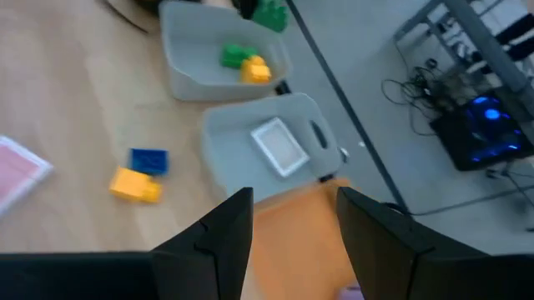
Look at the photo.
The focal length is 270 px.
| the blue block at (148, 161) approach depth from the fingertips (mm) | 241 |
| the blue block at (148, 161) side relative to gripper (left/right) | left |
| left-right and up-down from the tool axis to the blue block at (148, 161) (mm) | left 173; down 85 |
